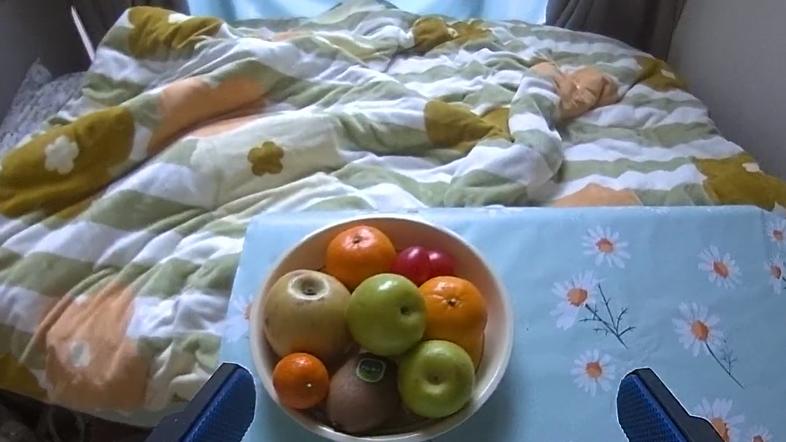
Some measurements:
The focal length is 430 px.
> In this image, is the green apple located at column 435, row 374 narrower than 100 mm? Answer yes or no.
yes
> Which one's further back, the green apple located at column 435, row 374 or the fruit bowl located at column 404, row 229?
the fruit bowl
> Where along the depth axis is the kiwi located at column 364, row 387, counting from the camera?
26.7 cm
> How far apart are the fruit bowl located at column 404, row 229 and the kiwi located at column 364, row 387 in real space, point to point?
15.5 cm
